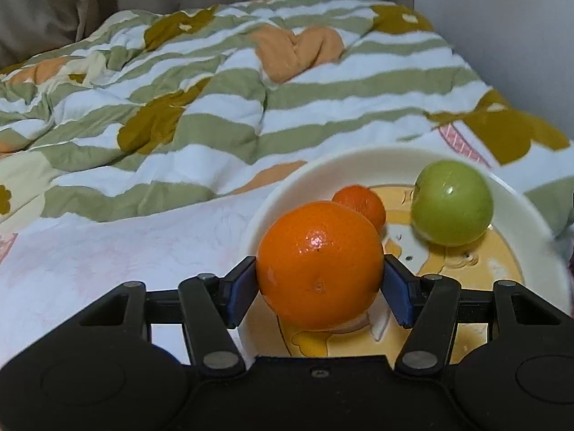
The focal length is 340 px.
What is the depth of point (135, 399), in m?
0.044
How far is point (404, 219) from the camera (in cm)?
22.8
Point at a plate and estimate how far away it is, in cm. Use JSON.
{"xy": [517, 245], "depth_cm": 20.4}
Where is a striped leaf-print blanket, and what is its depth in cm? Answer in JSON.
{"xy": [157, 112], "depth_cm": 57.0}
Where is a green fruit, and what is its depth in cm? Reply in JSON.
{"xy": [451, 206], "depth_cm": 18.8}
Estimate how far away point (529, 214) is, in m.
0.199
